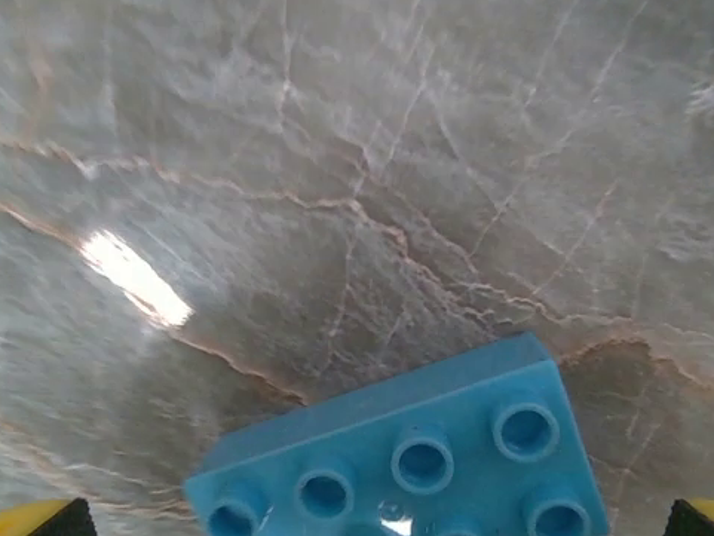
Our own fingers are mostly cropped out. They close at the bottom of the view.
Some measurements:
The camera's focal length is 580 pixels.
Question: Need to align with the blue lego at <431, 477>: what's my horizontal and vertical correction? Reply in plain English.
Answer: Jog 0.8 cm to the right and 1.0 cm up.

